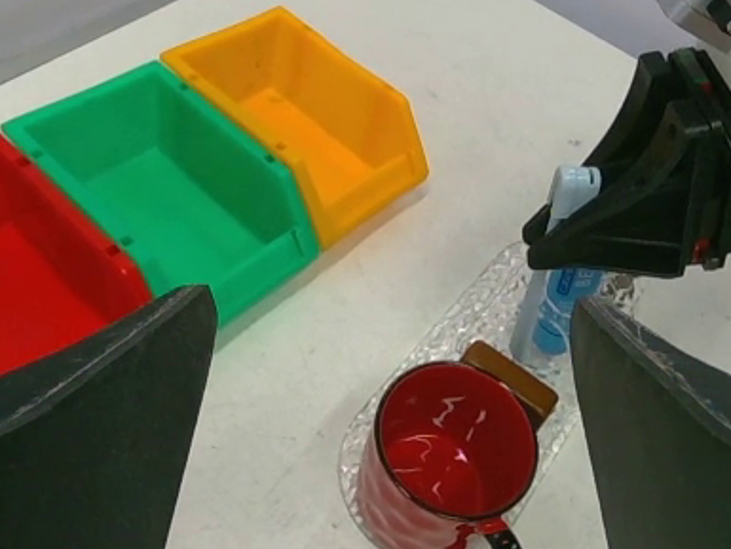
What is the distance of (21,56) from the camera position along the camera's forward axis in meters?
0.643

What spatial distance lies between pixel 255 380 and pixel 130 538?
38.0 centimetres

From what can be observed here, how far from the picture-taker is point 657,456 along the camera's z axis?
9.5cm

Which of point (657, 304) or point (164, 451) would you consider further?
point (657, 304)

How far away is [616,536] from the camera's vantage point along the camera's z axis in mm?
116

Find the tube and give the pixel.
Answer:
[566, 276]

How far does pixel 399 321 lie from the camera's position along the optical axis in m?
0.536

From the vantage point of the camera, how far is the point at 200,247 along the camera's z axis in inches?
21.26

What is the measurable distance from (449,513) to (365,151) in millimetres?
326

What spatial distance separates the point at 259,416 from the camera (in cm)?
47.8

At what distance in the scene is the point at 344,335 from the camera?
522mm

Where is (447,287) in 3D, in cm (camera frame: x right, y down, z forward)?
(6.2, 0.9, 56.0)

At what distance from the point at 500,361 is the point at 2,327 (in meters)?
0.307

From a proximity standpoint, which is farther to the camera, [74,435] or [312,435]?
[312,435]

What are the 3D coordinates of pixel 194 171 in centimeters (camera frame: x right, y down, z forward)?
(-12.8, -7.8, 56.6)

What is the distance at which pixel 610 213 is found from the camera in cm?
35.8

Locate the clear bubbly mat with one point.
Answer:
(456,320)

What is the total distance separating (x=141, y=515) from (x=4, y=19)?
2.034ft

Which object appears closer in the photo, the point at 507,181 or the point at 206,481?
the point at 206,481
